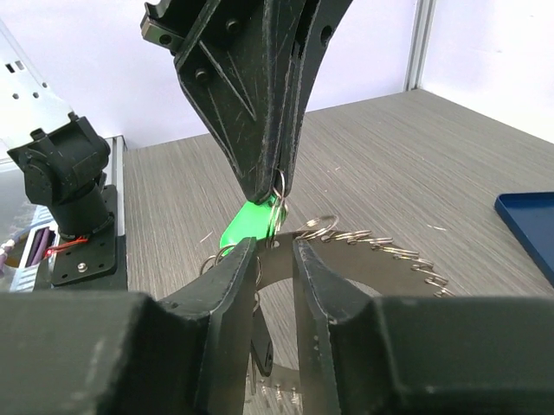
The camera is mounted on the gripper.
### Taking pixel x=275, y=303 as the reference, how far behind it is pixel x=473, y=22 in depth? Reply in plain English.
The gap is 34.0 cm.

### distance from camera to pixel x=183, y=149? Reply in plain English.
Pixel x=183, y=149 sits about 64.3 cm away.

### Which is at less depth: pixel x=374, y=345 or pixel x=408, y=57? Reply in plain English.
Looks like pixel x=374, y=345.

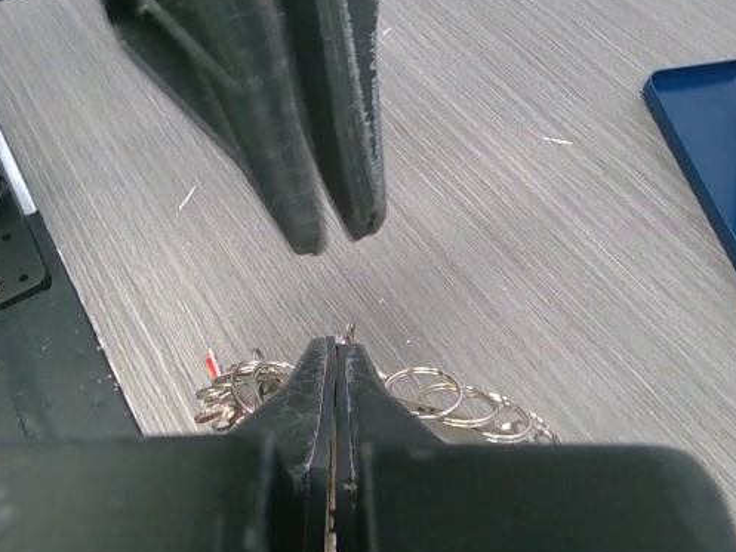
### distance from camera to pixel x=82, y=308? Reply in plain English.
Pixel x=82, y=308 sits about 38.9 cm away.

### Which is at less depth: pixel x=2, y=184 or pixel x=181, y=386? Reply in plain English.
Looks like pixel x=181, y=386.

